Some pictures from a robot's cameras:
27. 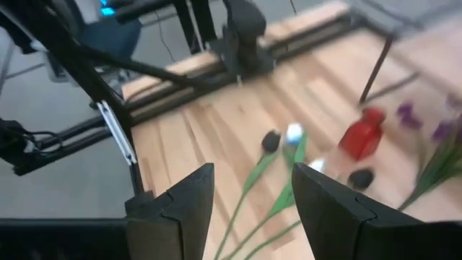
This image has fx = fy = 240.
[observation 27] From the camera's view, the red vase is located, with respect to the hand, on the right.
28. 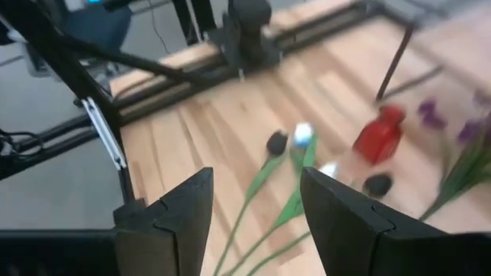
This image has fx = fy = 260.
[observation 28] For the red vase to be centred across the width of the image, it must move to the left.
